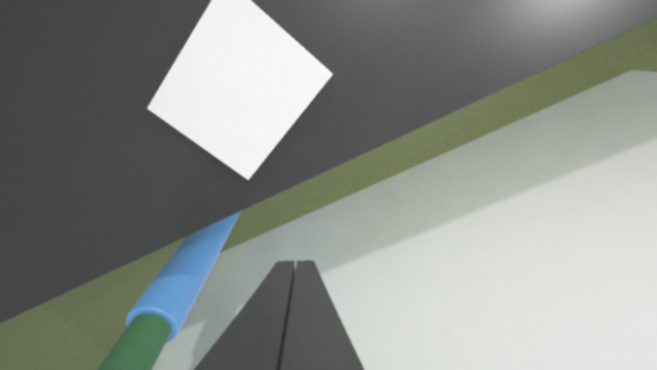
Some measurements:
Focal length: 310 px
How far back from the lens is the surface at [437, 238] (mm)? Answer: The surface at [437, 238] sits about 755 mm away.
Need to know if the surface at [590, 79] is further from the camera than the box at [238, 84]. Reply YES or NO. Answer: YES
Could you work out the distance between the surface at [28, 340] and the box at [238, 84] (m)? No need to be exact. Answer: It comes to 1.95 m.
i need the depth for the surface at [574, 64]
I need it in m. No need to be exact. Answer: The surface at [574, 64] sits about 1.00 m away.
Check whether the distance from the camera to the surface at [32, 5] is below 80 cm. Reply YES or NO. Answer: YES
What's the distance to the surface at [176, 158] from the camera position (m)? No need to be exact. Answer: It's roughly 0.43 m from the lens.
